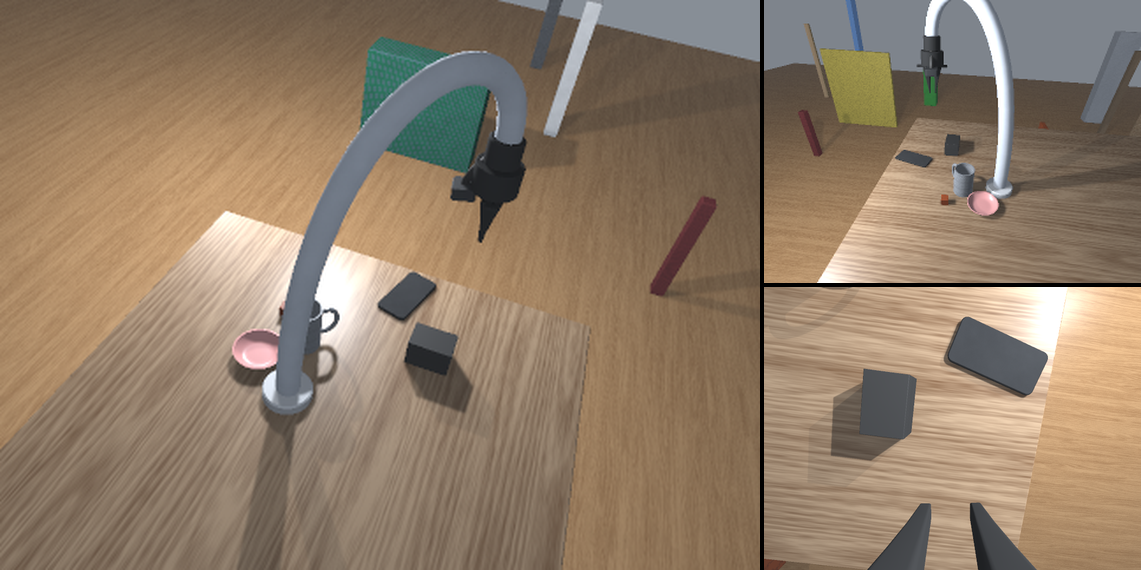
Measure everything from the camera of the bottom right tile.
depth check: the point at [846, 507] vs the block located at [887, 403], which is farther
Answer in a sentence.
I'd go with the point at [846, 507].
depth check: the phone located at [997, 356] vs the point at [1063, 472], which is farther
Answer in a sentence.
I'd go with the point at [1063, 472].
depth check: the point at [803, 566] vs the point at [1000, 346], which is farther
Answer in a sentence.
I'd go with the point at [803, 566].
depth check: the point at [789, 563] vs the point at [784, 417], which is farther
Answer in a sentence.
I'd go with the point at [789, 563].
